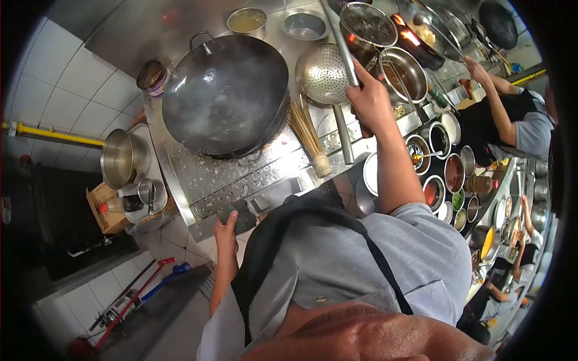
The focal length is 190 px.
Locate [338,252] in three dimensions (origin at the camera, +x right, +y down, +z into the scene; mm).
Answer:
(72, 101, 209)

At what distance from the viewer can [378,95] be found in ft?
0.906

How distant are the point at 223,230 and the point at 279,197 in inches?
9.47

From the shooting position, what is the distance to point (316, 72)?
2.124 ft

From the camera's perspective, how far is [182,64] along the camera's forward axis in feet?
1.703

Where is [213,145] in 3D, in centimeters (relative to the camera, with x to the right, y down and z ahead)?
(-21.0, -8.1, 54.5)

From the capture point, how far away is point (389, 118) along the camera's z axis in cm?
28.3

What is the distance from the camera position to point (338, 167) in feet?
2.161

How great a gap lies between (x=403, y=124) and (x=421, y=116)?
119 mm

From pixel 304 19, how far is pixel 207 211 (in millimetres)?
1102

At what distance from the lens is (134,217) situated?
0.688 meters

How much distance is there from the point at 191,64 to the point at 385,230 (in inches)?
28.43

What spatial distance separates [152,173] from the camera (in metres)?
0.708

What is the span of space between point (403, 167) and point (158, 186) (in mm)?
896

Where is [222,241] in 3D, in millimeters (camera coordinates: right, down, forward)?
(-157, 187, 452)

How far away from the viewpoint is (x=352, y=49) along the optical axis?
647mm

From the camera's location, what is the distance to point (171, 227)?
4.333 ft
